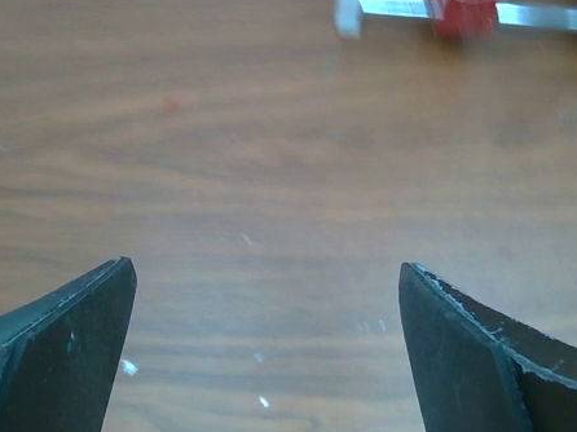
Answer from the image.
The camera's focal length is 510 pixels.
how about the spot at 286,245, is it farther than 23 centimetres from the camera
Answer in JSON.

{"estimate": true}

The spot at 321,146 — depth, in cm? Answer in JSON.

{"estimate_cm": 36.6}

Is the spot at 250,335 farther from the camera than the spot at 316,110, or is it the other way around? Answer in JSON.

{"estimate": "spot at 316,110"}

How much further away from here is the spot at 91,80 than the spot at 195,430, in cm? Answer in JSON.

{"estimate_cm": 9.8}

